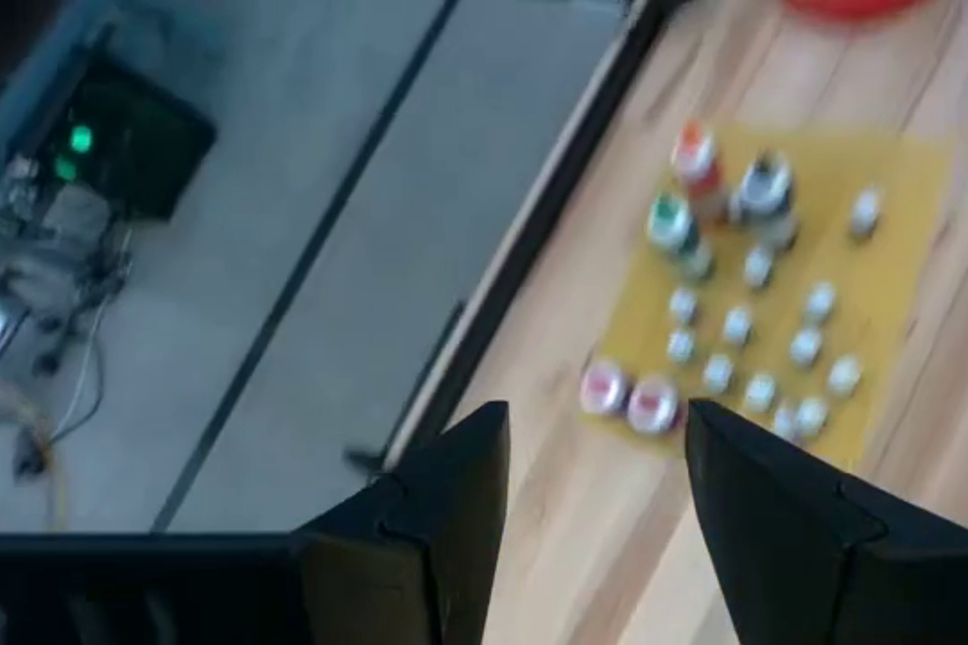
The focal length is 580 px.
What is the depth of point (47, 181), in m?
2.15
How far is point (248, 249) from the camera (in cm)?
209.2
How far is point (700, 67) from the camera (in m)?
0.55
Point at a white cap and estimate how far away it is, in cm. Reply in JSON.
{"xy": [655, 404], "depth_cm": 37.0}
